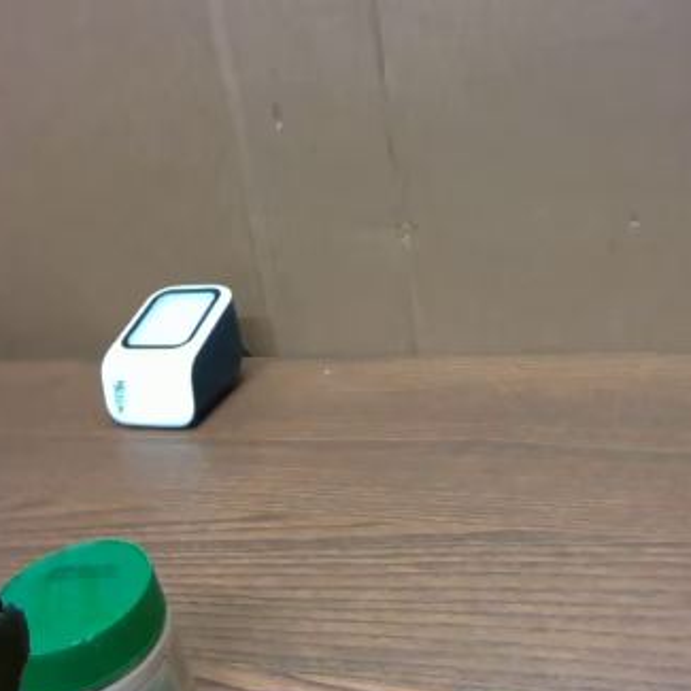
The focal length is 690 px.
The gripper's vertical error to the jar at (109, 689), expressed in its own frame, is 5.6 in down.
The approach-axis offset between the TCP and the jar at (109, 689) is 4.5 in.
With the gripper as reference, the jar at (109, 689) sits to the left.
